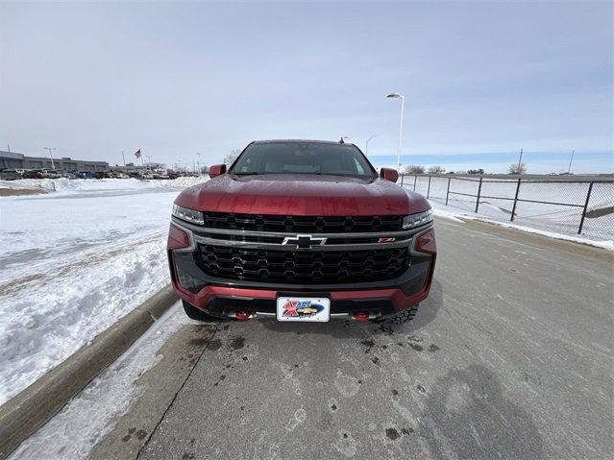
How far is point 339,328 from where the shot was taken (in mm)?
2495

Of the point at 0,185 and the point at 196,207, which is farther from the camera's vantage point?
the point at 0,185

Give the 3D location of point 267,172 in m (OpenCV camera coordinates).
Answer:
(-0.40, -0.59, 2.95)

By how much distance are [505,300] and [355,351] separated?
2129 millimetres

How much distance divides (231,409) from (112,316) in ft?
4.89

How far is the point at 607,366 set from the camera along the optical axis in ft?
7.07

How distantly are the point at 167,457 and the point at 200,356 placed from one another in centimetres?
77

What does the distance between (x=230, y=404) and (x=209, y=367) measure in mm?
394

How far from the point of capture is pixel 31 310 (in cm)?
231

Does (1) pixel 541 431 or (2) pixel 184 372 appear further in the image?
(2) pixel 184 372

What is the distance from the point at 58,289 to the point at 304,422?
2660 mm

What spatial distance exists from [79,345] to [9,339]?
444 millimetres

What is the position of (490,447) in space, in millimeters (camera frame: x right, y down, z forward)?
(961, 1136, 1498)

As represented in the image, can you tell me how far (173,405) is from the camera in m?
1.72

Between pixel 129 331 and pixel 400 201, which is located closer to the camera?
pixel 400 201

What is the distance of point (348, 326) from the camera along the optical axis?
8.29 feet

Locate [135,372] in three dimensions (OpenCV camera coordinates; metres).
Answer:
(-1.19, 0.99, 1.99)

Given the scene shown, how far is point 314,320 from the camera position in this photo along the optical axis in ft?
6.13

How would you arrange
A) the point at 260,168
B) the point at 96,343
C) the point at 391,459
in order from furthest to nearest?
the point at 260,168 → the point at 96,343 → the point at 391,459

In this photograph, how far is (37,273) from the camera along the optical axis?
3424 millimetres

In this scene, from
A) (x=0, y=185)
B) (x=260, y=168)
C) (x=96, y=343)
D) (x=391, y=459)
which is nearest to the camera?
(x=391, y=459)

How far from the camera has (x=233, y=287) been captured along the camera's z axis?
6.09 feet

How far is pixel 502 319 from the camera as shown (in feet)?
9.18
